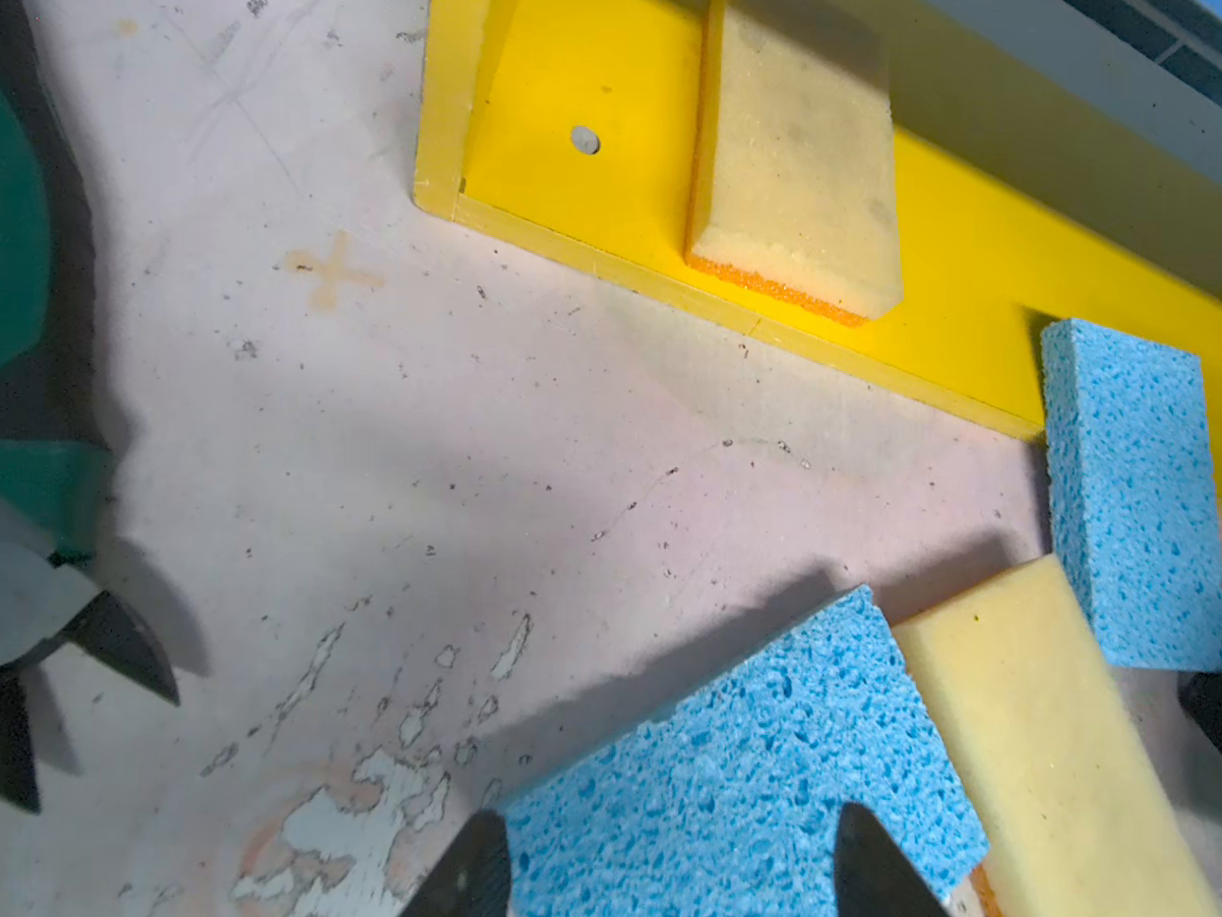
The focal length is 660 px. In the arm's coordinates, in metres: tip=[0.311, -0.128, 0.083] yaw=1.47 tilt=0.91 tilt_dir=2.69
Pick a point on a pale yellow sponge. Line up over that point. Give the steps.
Pale yellow sponge: at (1113, 912)
Where the gripper would land: (545, 801)
Error right in the image ≈ 0.168 m
Error up in the image ≈ -0.033 m
Image right, in the arm's axes = (cos(yaw), sin(yaw)) = (cos(1.47), sin(1.47)) = (0.101, 0.995)
Image up, in the arm's axes = (-sin(yaw), cos(yaw)) = (-0.995, 0.101)
Move = error right × image right + error up × image up = 0.168 × (0.101, 0.995) + (-0.033) × (-0.995, 0.101) = (0.050, 0.164) m
New position = tip + move = (0.311, -0.128) + (0.050, 0.164) = (0.361, 0.036) m
Distance to move = √(0.050² + 0.164²) = 0.171 m
Lined up to begin with (within 0.02 m)? 0.171 ≥ 0.02, so no
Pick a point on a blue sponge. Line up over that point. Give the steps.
Blue sponge: at (1126, 404)
Where the gripper would land: (545, 801)
Error right in the image ≈ 0.213 m
Error up in the image ≈ 0.119 m
Image right, in the arm's axes = (cos(yaw), sin(yaw)) = (cos(1.47), sin(1.47)) = (0.101, 0.995)
Image up, in the arm's axes = (-sin(yaw), cos(yaw)) = (-0.995, 0.101)
Move = error right × image right + error up × image up = 0.213 × (0.101, 0.995) + 0.119 × (-0.995, 0.101) = (-0.097, 0.224) m
New position = tip + move = (0.311, -0.128) + (-0.097, 0.224) = (0.214, 0.096) m
Distance to move = √((-0.097)² + 0.224²) = 0.244 m
Lined up to begin with (within 0.02 m)? 0.244 ≥ 0.02, so no
